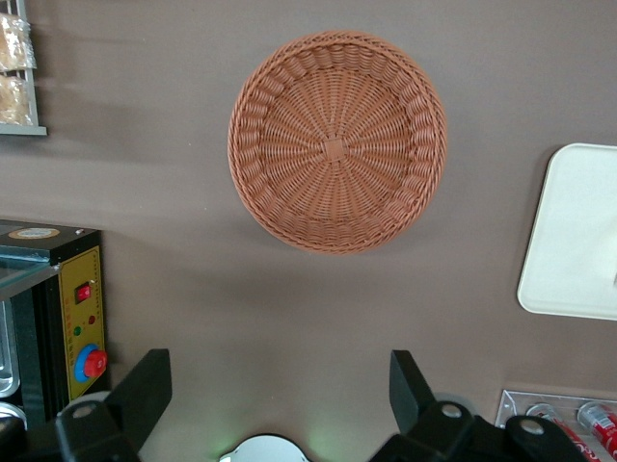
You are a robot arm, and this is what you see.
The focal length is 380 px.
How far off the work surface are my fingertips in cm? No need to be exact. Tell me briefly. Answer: I'd estimate 43 centimeters.
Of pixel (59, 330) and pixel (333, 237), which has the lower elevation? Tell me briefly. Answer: It's pixel (333, 237).
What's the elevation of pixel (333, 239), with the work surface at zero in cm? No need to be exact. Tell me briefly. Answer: Its height is 4 centimeters.
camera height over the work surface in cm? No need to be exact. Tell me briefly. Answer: The camera is at 57 centimeters.
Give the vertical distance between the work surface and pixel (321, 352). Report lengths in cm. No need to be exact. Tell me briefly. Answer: Its height is 0 centimeters.
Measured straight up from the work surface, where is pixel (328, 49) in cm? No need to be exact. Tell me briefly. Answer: It's 5 centimeters up.
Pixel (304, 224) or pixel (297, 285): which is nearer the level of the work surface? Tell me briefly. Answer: Pixel (297, 285) is lower.
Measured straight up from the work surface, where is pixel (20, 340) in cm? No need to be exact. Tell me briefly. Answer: Its height is 13 centimeters.
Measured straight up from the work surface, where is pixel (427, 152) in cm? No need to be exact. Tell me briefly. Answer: Its height is 4 centimeters.
